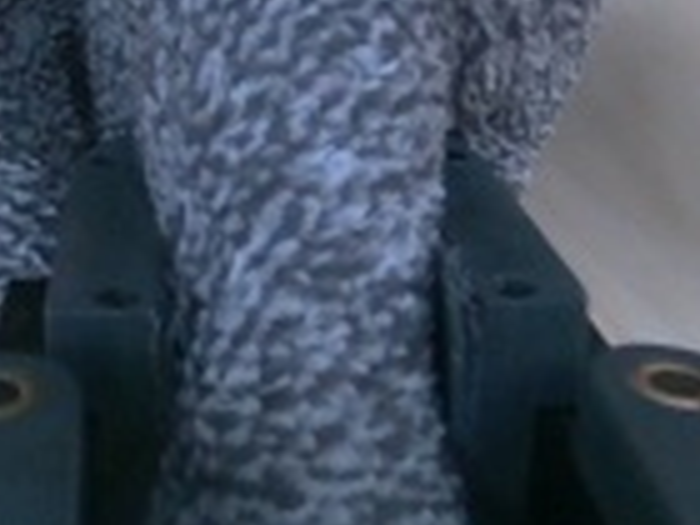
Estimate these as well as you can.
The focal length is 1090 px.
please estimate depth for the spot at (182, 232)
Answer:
The camera sees the spot at (182, 232) at a depth of 0.082 m.
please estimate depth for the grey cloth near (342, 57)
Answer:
The camera sees the grey cloth near (342, 57) at a depth of 0.081 m.
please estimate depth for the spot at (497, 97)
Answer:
The camera sees the spot at (497, 97) at a depth of 0.101 m.
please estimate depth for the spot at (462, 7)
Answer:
The camera sees the spot at (462, 7) at a depth of 0.092 m.
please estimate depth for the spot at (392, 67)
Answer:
The camera sees the spot at (392, 67) at a depth of 0.082 m.
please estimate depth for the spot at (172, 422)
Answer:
The camera sees the spot at (172, 422) at a depth of 0.078 m.
